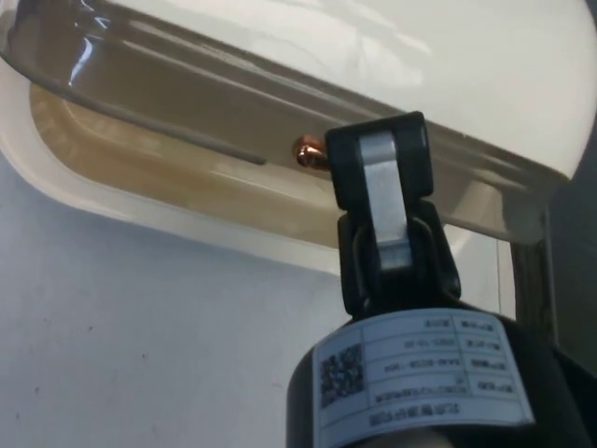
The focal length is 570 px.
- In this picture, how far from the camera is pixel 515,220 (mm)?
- 321mm from the camera.
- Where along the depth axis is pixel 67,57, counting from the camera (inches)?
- Close to 9in.
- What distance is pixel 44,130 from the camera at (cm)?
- Estimated at 36cm.
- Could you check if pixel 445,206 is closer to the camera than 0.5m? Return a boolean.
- true
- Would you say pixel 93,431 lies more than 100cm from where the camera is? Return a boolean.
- false
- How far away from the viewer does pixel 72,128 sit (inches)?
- Roughly 18in.
